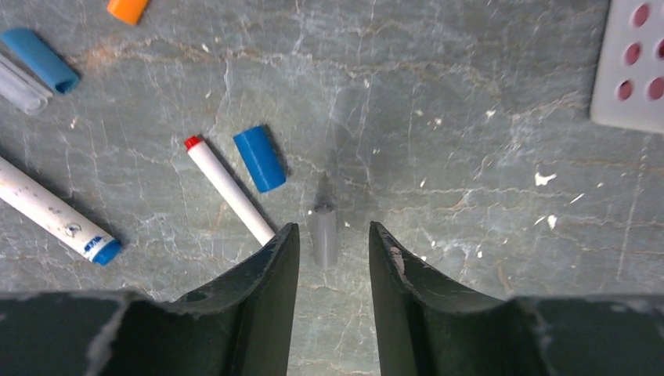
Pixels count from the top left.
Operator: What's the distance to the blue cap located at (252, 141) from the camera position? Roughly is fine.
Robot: 16 cm
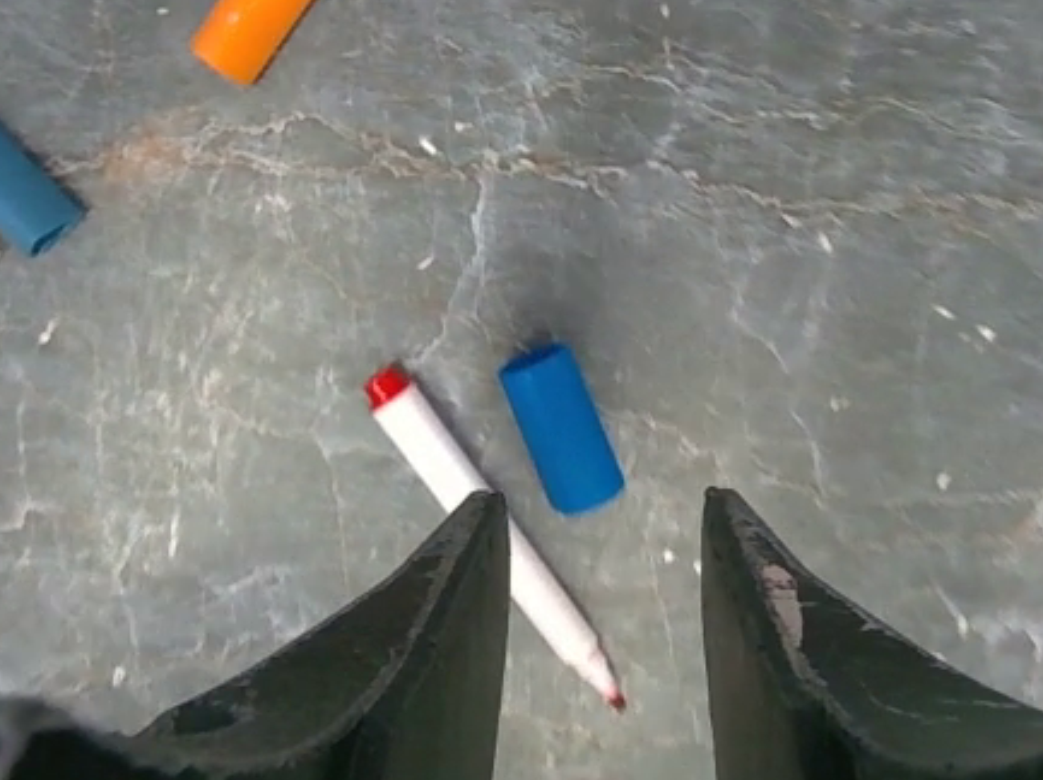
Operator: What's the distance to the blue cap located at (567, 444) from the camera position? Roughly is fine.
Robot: 20 cm
